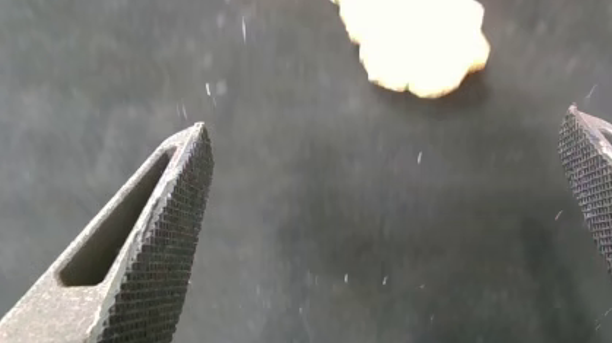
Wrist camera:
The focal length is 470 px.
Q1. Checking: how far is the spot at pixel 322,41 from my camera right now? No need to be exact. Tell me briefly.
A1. Roughly 25 cm.

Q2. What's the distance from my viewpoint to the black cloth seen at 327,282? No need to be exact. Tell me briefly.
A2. About 20 cm from the camera.

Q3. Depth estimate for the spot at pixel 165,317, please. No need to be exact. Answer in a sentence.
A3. It's about 10 cm away.

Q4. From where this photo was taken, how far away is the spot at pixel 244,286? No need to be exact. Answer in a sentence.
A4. It's 20 cm away.

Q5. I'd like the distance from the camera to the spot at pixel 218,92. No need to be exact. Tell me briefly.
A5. 24 cm, roughly.

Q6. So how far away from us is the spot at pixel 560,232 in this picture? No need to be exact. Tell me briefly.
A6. Estimated at 20 cm.

